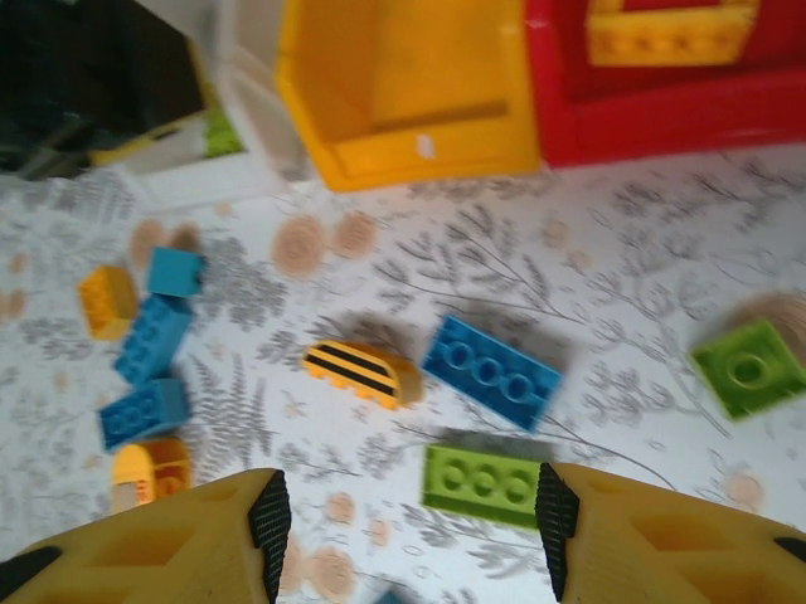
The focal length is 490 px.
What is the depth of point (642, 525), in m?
0.07
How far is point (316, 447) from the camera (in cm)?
29.5
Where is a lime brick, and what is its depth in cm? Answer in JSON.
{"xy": [485, 482], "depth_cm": 24.2}
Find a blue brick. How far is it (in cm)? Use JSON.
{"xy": [491, 371], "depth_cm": 23.6}
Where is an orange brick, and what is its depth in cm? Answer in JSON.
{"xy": [668, 38], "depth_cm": 21.6}
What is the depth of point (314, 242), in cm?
31.4
